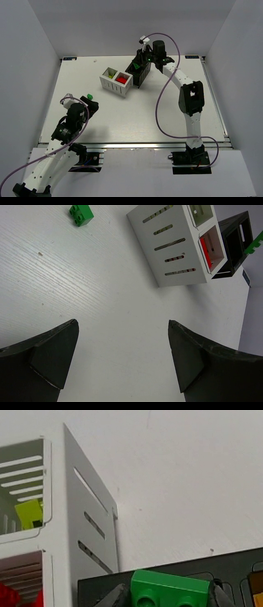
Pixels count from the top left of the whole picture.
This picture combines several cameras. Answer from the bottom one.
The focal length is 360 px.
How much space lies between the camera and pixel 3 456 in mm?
297

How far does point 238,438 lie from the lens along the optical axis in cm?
39.8

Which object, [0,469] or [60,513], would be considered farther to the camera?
[0,469]

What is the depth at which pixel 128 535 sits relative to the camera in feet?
1.231

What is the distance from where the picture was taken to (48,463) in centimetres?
26.9

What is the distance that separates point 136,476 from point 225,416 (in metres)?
0.124

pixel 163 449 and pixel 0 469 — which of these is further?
pixel 163 449

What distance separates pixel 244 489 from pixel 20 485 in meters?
0.215

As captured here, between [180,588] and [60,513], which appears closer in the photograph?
[180,588]

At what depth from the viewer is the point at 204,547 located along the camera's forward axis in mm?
348

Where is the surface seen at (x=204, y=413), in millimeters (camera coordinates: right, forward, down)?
(86, 425, -111)

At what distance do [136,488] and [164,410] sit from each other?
0.355ft

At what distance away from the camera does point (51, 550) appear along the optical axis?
0.235 meters

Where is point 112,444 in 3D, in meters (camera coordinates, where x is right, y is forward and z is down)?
(-0.021, 0.436, -0.074)

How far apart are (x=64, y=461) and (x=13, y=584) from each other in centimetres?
9.9

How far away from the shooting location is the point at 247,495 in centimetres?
36.2

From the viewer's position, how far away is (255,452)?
385mm

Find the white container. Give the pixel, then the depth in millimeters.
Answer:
[93, 512], 305 millimeters
